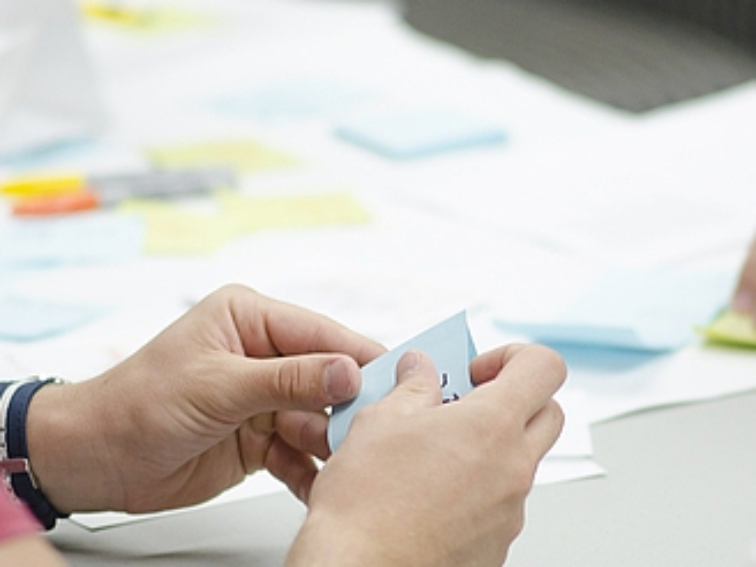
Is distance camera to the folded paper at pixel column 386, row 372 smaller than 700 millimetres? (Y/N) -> N
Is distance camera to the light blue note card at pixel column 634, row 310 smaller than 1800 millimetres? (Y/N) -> Y
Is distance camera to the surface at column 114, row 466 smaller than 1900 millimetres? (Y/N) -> Y
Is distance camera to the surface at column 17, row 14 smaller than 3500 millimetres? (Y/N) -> Y
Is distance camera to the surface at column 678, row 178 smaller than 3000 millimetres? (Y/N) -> Y
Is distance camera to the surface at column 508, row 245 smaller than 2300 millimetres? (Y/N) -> Y
